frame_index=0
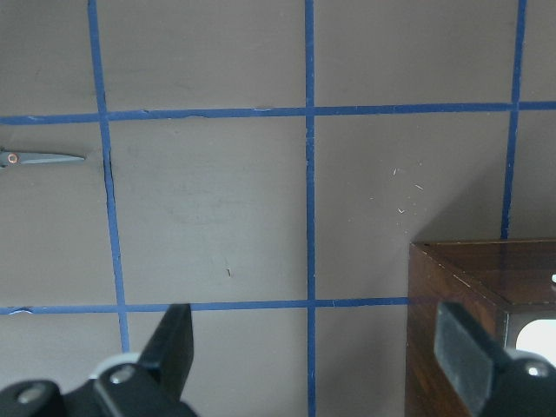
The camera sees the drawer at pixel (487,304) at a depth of 0.31 metres.
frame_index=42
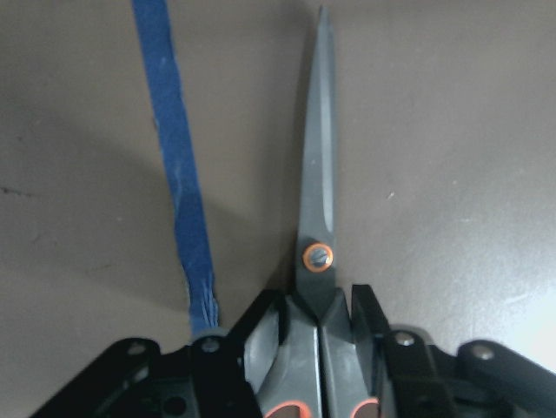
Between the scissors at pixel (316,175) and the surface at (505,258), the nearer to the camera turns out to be the scissors at pixel (316,175).
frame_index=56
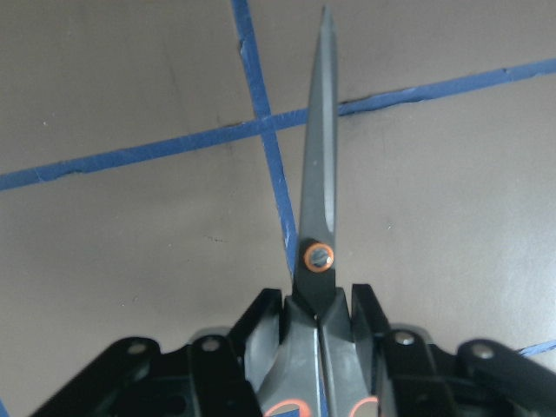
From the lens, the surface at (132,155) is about 0.26 metres away.
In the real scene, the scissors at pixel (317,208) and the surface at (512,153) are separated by 0.22 metres, point to point.
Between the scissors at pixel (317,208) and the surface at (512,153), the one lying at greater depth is the surface at (512,153).
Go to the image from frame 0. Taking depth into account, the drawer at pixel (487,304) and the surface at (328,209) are 0.22 metres apart.
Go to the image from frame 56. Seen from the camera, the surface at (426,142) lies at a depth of 0.28 metres.
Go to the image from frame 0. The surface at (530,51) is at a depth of 0.46 metres.
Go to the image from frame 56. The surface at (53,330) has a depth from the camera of 0.29 metres.
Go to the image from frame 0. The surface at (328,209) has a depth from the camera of 0.49 metres.
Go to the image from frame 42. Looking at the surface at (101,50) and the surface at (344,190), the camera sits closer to the surface at (101,50).
